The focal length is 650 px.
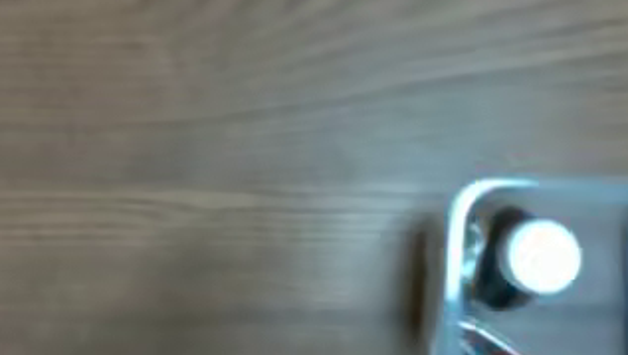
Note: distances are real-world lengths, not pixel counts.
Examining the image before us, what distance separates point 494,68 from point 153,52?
20.7 cm

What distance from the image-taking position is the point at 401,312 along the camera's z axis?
373 mm

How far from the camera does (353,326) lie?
0.372 metres

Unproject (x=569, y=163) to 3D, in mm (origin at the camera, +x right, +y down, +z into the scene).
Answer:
(157, -8, 386)

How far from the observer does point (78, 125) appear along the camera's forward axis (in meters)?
0.387

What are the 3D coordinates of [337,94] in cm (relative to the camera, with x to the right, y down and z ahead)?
(1.5, -5.0, 39.0)

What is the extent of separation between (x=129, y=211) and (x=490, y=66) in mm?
233

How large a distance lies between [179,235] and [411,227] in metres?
0.136

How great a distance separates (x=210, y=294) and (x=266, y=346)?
0.143ft

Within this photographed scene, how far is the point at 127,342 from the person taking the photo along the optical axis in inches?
14.61

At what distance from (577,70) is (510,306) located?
0.168 metres

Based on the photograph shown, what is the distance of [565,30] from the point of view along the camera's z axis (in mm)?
396

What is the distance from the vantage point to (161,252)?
0.378 meters

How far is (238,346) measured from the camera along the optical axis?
0.371 metres

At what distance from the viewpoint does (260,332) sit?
37.2 centimetres

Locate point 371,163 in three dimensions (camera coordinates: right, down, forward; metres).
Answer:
(0.035, -0.008, 0.385)

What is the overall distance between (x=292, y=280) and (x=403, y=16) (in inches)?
6.84

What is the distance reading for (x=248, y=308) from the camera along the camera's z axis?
37.4cm
